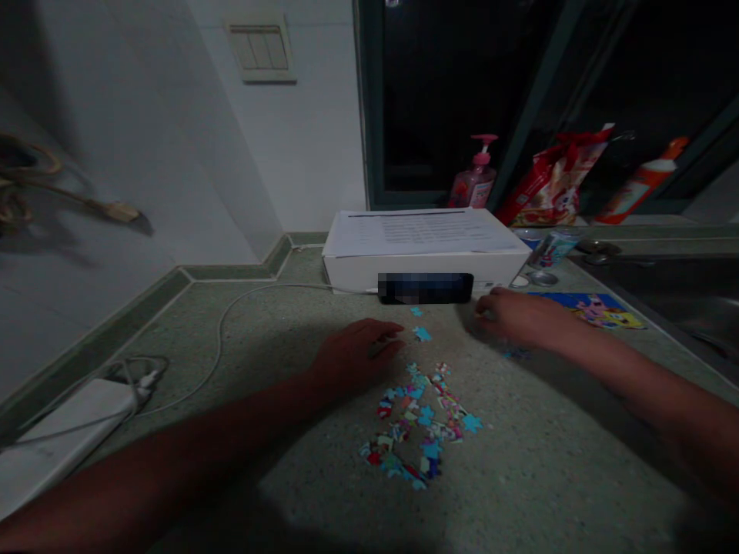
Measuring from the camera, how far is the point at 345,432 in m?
0.277

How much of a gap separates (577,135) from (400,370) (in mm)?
678

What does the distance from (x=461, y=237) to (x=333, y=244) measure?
8.95 inches

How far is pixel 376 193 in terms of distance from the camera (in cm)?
65.3

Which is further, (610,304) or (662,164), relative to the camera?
(662,164)

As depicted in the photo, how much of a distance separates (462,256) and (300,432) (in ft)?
1.248

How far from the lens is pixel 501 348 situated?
35.3 centimetres

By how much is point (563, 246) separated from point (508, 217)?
0.671 feet

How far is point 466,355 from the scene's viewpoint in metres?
0.348

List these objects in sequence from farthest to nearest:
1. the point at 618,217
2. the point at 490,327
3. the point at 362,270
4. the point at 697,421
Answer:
1. the point at 618,217
2. the point at 362,270
3. the point at 490,327
4. the point at 697,421

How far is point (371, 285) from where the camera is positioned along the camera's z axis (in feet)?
1.450

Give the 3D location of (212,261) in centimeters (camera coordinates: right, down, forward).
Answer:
(-31.9, -4.1, 49.8)

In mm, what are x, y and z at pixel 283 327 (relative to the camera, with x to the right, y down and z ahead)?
(-147, 114, 417)

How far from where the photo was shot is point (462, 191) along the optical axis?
541 mm

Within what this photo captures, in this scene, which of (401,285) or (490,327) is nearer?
(490,327)

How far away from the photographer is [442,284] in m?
0.422

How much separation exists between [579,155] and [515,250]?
33.8 centimetres

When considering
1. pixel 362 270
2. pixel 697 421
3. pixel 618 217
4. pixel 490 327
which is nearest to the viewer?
pixel 697 421

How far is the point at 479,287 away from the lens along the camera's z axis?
443 millimetres

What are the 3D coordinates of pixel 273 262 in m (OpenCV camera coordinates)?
(-0.215, -0.044, 0.545)

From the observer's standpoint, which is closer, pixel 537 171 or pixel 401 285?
pixel 401 285

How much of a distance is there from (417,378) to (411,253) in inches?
9.64

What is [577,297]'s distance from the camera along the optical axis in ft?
1.440
